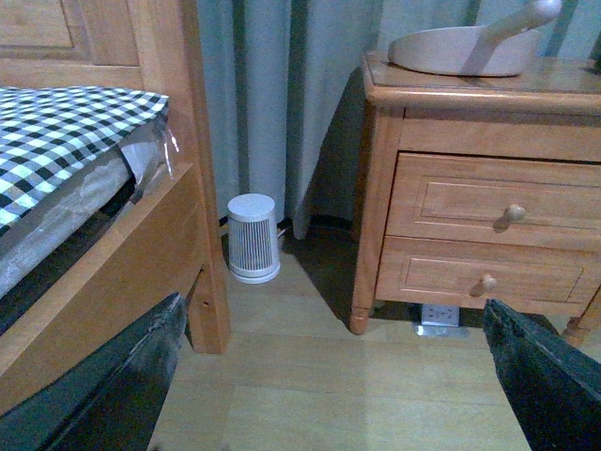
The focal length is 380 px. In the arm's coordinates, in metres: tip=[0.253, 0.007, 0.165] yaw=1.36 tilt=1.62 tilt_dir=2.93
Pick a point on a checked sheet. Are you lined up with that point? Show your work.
Checked sheet: pixel (66, 132)
Where the gripper would land if lowered vertically: below the picture
Error right in the picture ~ -0.209 m
Error up in the picture ~ 0.245 m
Picture right, in the arm's axes = (cos(yaw), sin(yaw)) = (cos(1.36), sin(1.36)) = (0.209, 0.978)
Picture up, in the arm's axes = (-sin(yaw), cos(yaw)) = (-0.978, 0.209)
Move = error right * picture right + error up * picture up = -0.209 * (0.209, 0.978) + 0.245 * (-0.978, 0.209) = (-0.283, -0.153) m
Target = tip + move = (0.253, 0.007) + (-0.283, -0.153) = (-0.030, -0.146) m
Distance to move = sqrt((-0.283)**2 + (-0.153)**2) = 0.322 m
Lined up (within 0.02 m)? 0.322 >= 0.02, so no
